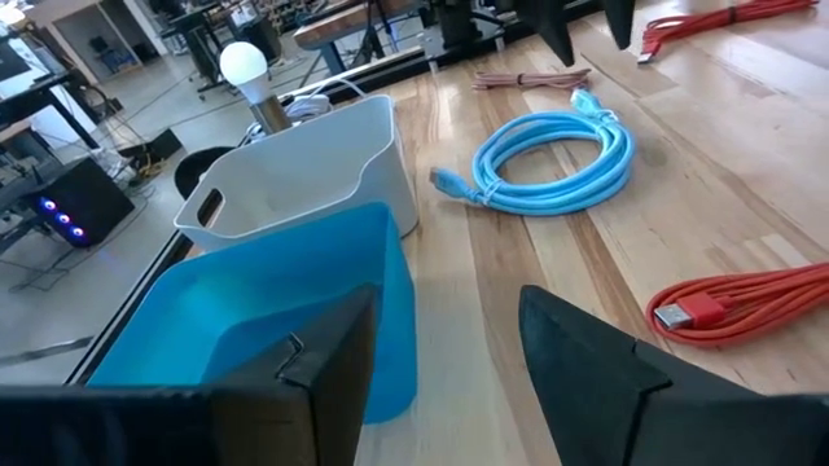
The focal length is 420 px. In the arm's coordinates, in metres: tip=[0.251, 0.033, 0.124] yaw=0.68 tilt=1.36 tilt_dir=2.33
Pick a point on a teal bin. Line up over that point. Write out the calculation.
Teal bin: pixel (231, 298)
Spot straight below the gripper: below the picture
Offset right in the picture ≈ -0.202 m
Offset up in the picture ≈ 0.172 m
Picture right, in the arm's axes = (cos(yaw), sin(yaw)) = (cos(0.68), sin(0.68)) = (0.778, 0.629)
Picture up, in the arm's axes = (-sin(yaw), cos(yaw)) = (-0.629, 0.778)
Move = offset right × picture right + offset up × picture up = -0.202 × (0.778, 0.629) + 0.172 × (-0.629, 0.778) = (-0.265, 0.007) m
New position = tip + move = (0.251, 0.033) + (-0.265, 0.007) = (-0.014, 0.040) m
Distance to move = √((-0.265)² + 0.007²) = 0.265 m
Lined up before the move (within 0.02 m)? 0.265 ≥ 0.02, so no
